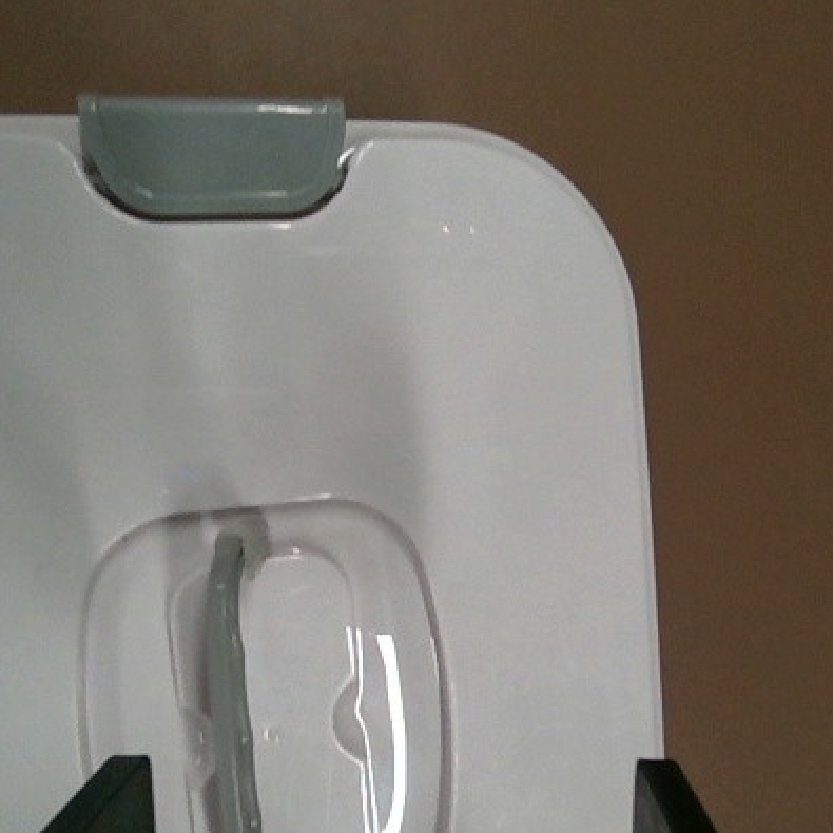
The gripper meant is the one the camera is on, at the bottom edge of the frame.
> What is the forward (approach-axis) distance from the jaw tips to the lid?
Depth-wise, along the approach, the lid lies in front of the fingers by 4.2 cm.
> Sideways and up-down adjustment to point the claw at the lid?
Relative to where the gripper currently aims, the lid lies 8.9 cm to the left and 8.4 cm up.
